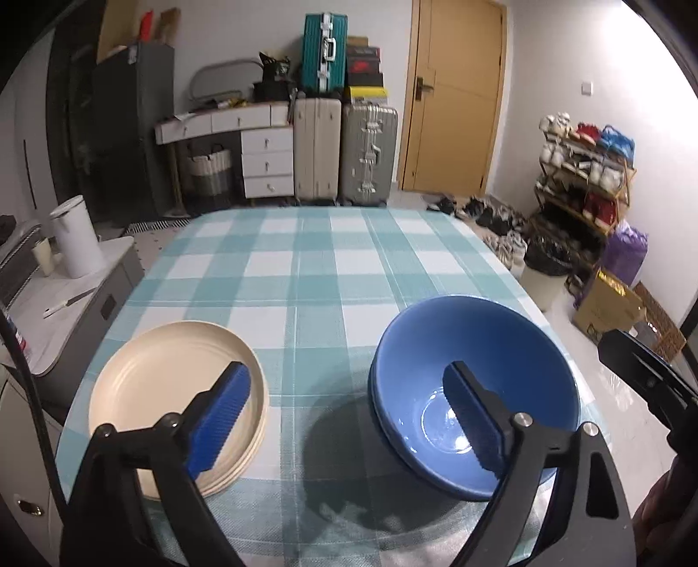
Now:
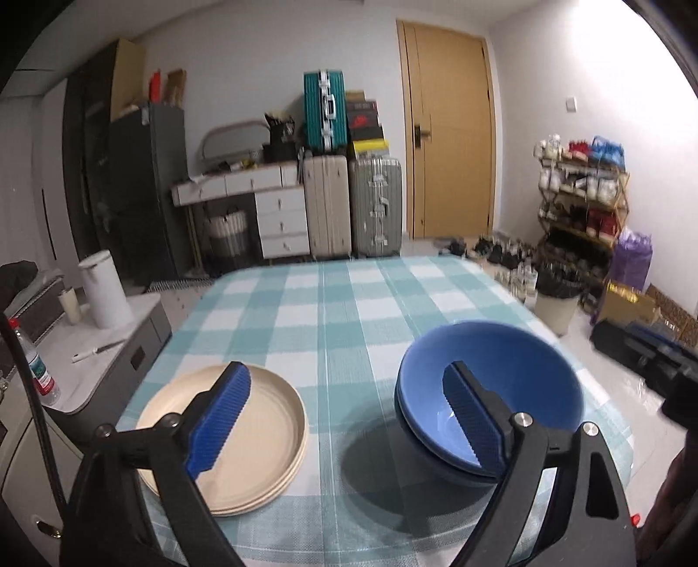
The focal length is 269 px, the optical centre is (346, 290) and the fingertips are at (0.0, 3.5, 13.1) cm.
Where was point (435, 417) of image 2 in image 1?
[410, 406]
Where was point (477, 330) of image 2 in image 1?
[470, 307]
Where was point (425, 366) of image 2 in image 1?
[409, 345]
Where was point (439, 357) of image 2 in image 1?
[426, 336]
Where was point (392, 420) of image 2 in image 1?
[364, 397]
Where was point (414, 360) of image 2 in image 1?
[397, 337]
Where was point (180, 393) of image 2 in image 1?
[140, 352]
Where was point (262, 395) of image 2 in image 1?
[221, 359]
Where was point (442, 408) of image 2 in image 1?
[420, 396]
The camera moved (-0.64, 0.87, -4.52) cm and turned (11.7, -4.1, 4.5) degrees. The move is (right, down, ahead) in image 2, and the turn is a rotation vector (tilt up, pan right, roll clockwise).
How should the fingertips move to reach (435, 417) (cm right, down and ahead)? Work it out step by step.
Match in image 1: (410, 406)
Lens distortion: too large to triangulate
Depth ≈ 23.0 cm
Right of the camera ≈ 8.6 cm
Down from the camera ≈ 12.3 cm
Offset = (right, down, depth) − fingertips = (8.6, 12.3, 23.0) − (0.0, 3.5, 13.1) = (8.6, 8.8, 9.9) cm
Between the fingers? no
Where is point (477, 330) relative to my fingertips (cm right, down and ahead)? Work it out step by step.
Match in image 1: (470, 307)
Lens distortion: too large to triangulate
Depth ≈ 24.7 cm
Right of the camera ≈ 13.2 cm
Down from the camera ≈ 4.0 cm
Offset = (right, down, depth) − fingertips = (13.2, 4.0, 24.7) − (0.0, 3.5, 13.1) = (13.2, 0.5, 11.6) cm
Between the fingers? no
